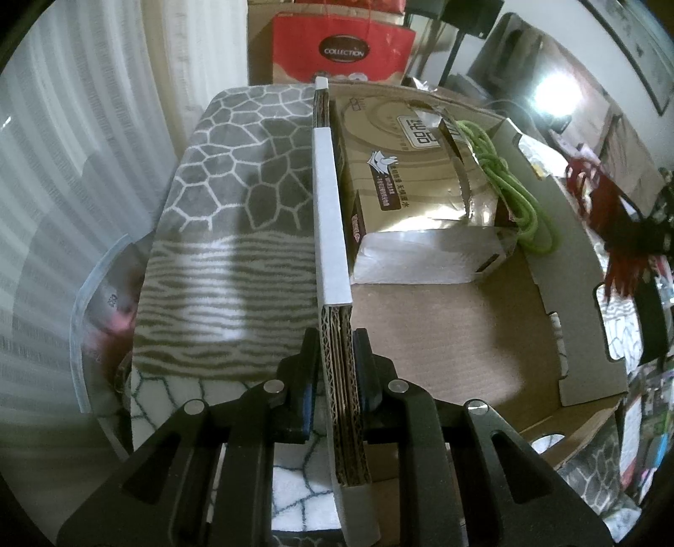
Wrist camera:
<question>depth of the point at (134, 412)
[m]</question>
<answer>0.097</answer>
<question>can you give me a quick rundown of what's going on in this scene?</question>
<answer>a black two-fingered gripper is at the upright edge of an open cardboard box, which holds a shiny gold package and a bundle of green cord. the box is on a grey and white patterned cloth, with a pale curtain on the left. a red bag and a bright light are in the background.</answer>
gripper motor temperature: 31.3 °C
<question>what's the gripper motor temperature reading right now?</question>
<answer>the gripper motor is at 31.3 °c.</answer>
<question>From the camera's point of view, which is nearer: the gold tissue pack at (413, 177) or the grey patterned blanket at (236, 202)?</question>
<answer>gold tissue pack</answer>
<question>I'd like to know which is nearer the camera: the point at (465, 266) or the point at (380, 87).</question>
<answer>point at (465, 266)</answer>
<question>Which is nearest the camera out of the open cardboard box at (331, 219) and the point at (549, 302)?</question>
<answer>open cardboard box at (331, 219)</answer>
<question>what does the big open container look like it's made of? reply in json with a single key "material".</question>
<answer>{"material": "corrugated cardboard"}</answer>
